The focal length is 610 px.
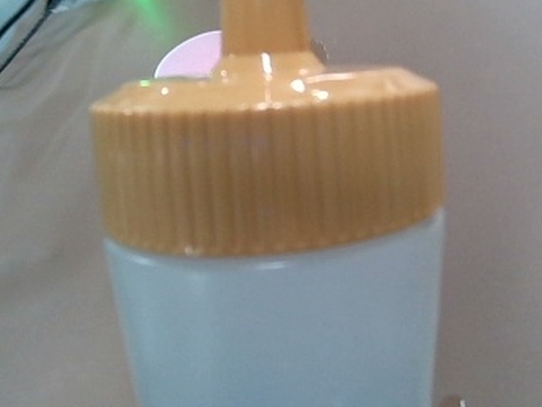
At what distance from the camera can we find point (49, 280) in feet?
1.930

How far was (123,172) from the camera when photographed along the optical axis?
0.090m

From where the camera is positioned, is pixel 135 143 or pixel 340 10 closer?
pixel 135 143

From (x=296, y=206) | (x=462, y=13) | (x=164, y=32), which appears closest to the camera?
(x=296, y=206)

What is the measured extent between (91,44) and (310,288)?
2.842 ft

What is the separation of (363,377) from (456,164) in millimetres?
402

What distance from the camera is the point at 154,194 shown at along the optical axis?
0.086 m

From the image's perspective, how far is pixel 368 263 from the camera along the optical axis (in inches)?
3.40

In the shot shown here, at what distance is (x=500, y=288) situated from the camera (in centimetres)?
38.5

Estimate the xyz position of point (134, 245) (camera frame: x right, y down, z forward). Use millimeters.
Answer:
(-19, 6, 91)

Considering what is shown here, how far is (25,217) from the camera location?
670 millimetres

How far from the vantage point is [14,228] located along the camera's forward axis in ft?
2.184

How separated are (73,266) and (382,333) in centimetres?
53.5

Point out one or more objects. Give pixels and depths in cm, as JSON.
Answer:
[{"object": "bottle", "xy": [275, 337], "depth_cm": 8.7}]

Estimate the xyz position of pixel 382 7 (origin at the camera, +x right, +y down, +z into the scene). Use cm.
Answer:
(12.2, -21.6, 64.8)

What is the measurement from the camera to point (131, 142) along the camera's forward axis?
88 mm

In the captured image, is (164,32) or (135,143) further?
(164,32)
